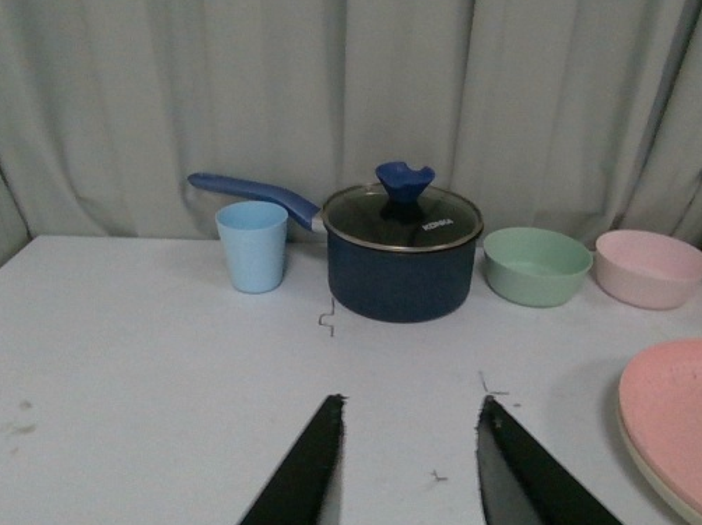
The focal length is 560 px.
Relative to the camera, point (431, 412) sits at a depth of 18 inches.
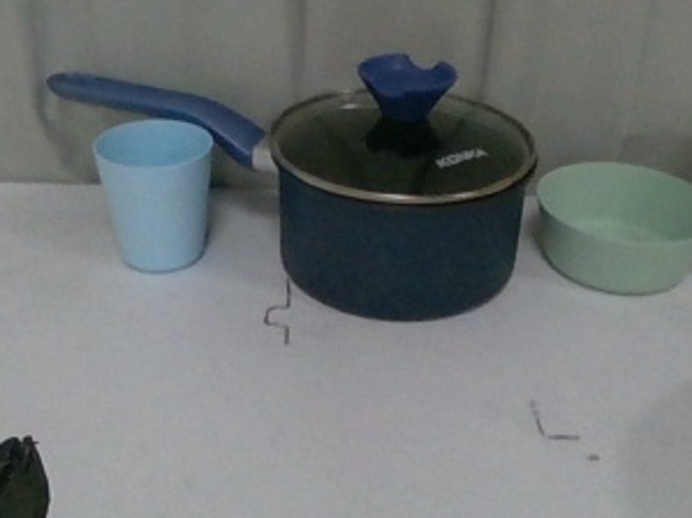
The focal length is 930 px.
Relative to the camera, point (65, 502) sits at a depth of 17 inches.
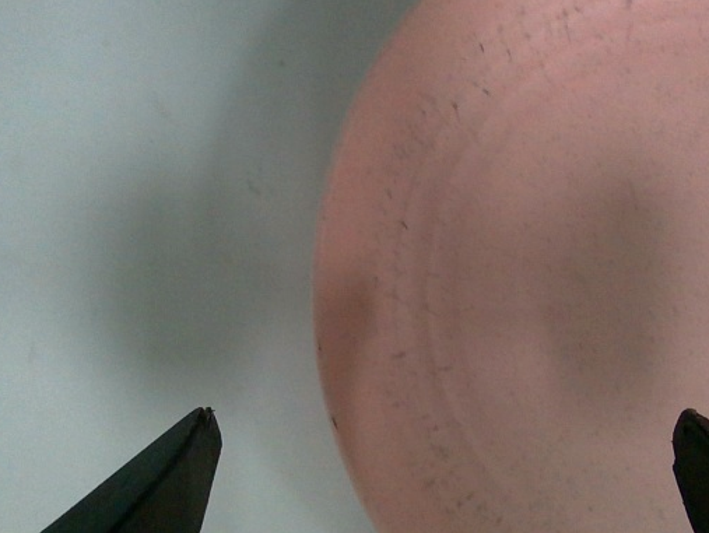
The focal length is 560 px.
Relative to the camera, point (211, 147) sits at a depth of 6 inches.
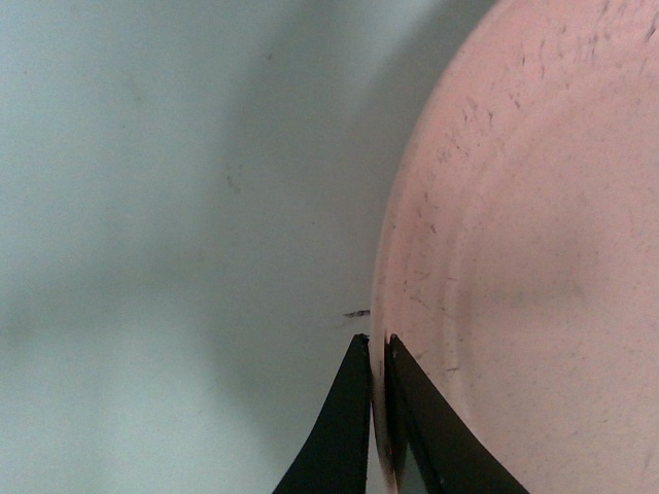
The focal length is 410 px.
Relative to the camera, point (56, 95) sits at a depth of 4 inches.
